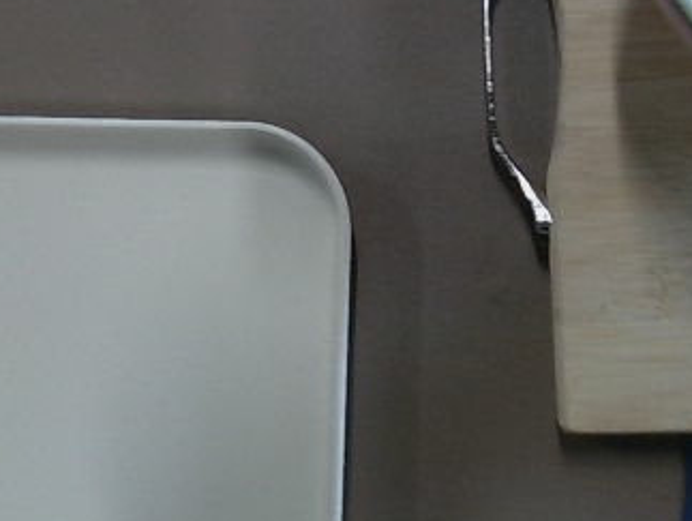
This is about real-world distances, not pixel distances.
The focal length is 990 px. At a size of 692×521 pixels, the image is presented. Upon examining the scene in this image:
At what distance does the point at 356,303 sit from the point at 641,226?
9.3cm

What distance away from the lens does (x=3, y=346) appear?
34.0cm

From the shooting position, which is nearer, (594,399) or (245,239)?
(594,399)

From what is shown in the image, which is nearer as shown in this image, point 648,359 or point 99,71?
point 648,359

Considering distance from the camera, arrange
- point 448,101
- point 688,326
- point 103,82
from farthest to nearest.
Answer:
point 103,82 > point 448,101 > point 688,326

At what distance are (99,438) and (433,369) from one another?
11.1 centimetres

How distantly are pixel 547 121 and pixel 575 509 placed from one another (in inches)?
4.80

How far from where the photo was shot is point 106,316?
0.33m

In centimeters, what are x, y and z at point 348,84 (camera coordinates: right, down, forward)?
(0.1, -5.7, 32.1)

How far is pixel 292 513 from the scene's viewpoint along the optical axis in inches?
12.64

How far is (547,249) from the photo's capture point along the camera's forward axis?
308 millimetres

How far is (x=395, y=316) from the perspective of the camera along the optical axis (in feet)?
1.04

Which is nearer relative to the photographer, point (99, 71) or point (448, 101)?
point (448, 101)

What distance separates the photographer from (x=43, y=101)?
1.114 ft

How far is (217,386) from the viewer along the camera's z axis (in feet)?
1.07

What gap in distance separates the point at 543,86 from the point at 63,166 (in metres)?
0.16

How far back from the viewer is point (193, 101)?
33.0 centimetres

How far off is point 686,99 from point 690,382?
0.09m

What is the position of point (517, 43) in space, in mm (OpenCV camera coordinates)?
(55, -69, 311)

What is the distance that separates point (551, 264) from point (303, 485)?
0.10m

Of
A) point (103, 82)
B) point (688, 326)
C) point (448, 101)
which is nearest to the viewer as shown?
point (688, 326)

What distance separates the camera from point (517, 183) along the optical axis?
1.017ft

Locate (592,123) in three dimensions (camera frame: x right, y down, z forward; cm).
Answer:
(7.6, -4.2, 29.8)
